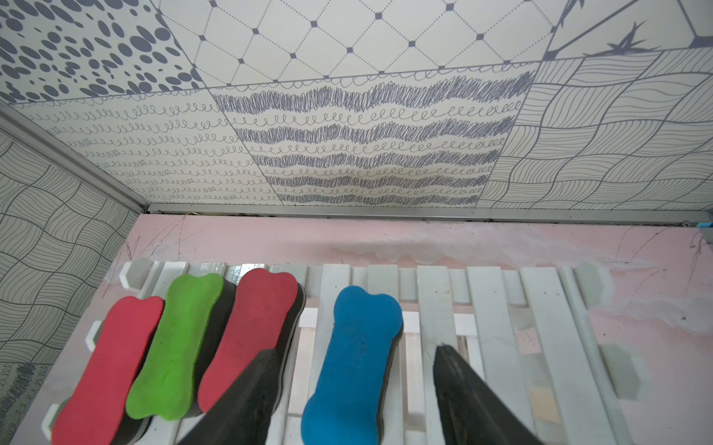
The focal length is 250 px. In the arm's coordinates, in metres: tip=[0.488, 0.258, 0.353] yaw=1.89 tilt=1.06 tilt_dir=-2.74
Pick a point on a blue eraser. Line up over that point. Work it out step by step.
Blue eraser: at (342, 410)
Going straight down, the gripper lands at: (363, 367)
Offset right in the picture ≈ -0.009 m
Offset up in the picture ≈ -0.015 m
Picture right, in the arm's axes = (cos(yaw), sin(yaw)) = (cos(1.89), sin(1.89)) = (-0.314, 0.949)
Picture up, in the arm's axes = (-sin(yaw), cos(yaw)) = (-0.949, -0.314)
Move = offset right × picture right + offset up × picture up = -0.009 × (-0.314, 0.949) + (-0.015) × (-0.949, -0.314) = (0.017, -0.004) m
Target = tip + move = (0.488, 0.258) + (0.017, -0.004) = (0.505, 0.254) m
Distance to move = √(0.017² + (-0.004)²) = 0.017 m
Lined up before the move (within 0.02 m)? 0.017 < 0.02, so yes
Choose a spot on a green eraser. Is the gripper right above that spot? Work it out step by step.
Green eraser: at (199, 299)
Going straight down, the gripper lands at: (363, 367)
Offset right in the picture ≈ -0.098 m
Offset up in the picture ≈ 0.035 m
Picture right, in the arm's axes = (cos(yaw), sin(yaw)) = (cos(1.89), sin(1.89)) = (-0.314, 0.949)
Picture up, in the arm's axes = (-sin(yaw), cos(yaw)) = (-0.949, -0.314)
Move = offset right × picture right + offset up × picture up = -0.098 × (-0.314, 0.949) + 0.035 × (-0.949, -0.314) = (-0.002, -0.104) m
Target = tip + move = (0.488, 0.258) + (-0.002, -0.104) = (0.486, 0.154) m
Distance to move = √((-0.002)² + (-0.104)²) = 0.104 m
Lined up (within 0.02 m)? 0.104 ≥ 0.02, so no
